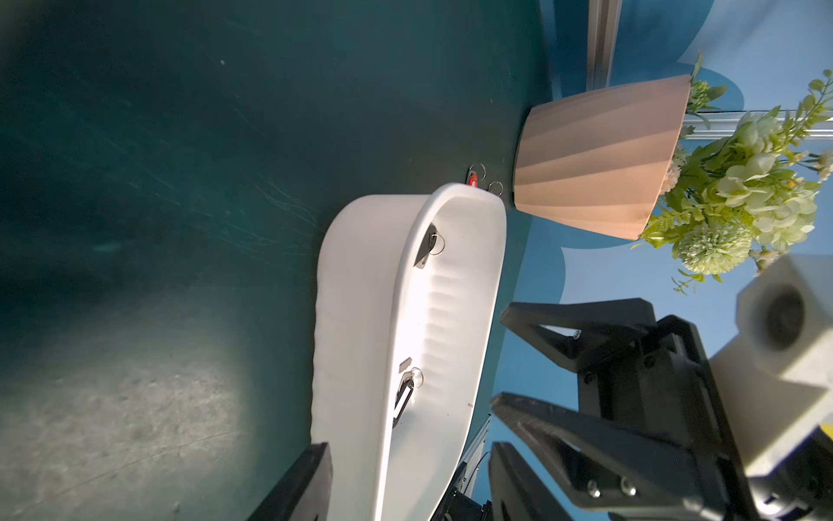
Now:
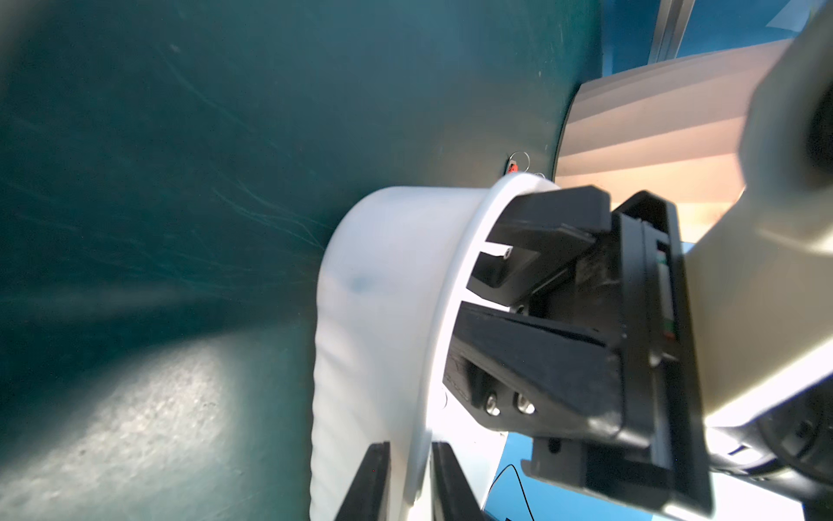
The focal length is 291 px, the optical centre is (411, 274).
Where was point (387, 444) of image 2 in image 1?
moved
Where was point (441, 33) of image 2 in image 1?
[408, 75]
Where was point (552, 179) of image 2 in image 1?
[511, 188]
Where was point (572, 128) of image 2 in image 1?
[525, 144]
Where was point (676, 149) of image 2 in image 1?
[605, 161]
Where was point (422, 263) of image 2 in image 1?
[396, 232]
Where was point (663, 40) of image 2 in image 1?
[595, 72]
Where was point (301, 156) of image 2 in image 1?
[309, 163]
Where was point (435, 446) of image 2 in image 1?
moved
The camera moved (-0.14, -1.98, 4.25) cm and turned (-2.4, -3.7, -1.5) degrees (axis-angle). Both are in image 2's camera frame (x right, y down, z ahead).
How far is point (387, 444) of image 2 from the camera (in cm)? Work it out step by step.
In image 1: it moved, so can't triangulate
Depth by eye ≈ 8.7 cm
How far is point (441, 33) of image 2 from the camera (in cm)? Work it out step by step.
In image 1: (408, 75)
Lens distortion: small, but non-square pixels can throw off triangulation
Depth by eye ≈ 13.6 cm
